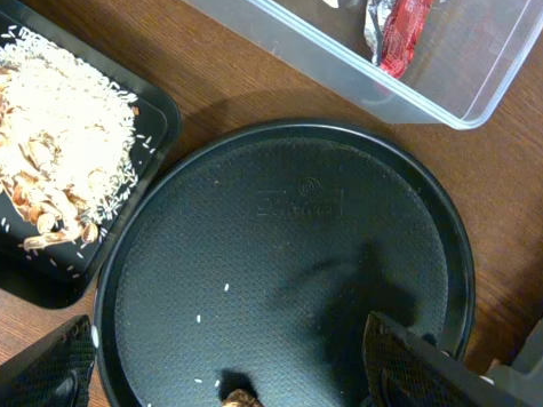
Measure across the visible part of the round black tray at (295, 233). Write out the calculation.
Real span: about 34.8 cm
Opposite edges: (108, 266), (471, 261)
Span in pixels = sqrt((471 - 108)^2 + (266 - 261)^2) = 363 px
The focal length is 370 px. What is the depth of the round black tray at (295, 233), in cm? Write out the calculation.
Distance = focal length * real span / span in pixels = 370 * 34.8 / 363 = 35.5 cm
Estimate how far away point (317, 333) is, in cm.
36.3
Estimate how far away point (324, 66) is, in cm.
28.1
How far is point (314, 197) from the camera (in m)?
0.34
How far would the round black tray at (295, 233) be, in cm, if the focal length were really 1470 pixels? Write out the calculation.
Distance = focal length * real span / span in pixels = 1470 * 34.8 / 363 = 140.9 cm
